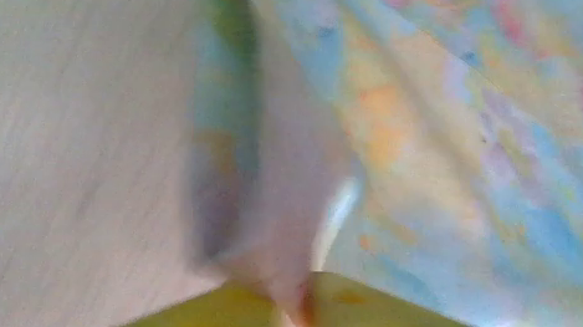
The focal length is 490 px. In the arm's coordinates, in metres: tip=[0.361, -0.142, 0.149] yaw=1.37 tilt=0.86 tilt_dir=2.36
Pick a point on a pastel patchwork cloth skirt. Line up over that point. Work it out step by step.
Pastel patchwork cloth skirt: pixel (444, 27)
Going straight down, the gripper lands at: (129, 255)
Gap right in the image ≈ 0.173 m
Gap up in the image ≈ 0.131 m
Image right, in the arm's axes = (cos(yaw), sin(yaw)) = (cos(1.37), sin(1.37)) = (0.199, 0.980)
Image up, in the arm's axes = (-sin(yaw), cos(yaw)) = (-0.980, 0.199)
Move = gap right * image right + gap up * image up = 0.173 * (0.199, 0.980) + 0.131 * (-0.980, 0.199) = (-0.094, 0.196) m
New position = tip + move = (0.361, -0.142) + (-0.094, 0.196) = (0.267, 0.054) m
Distance to move = sqrt((-0.094)^2 + 0.196^2) = 0.217 m
Already lined up (within 0.02 m)? 0.217 >= 0.02, so no
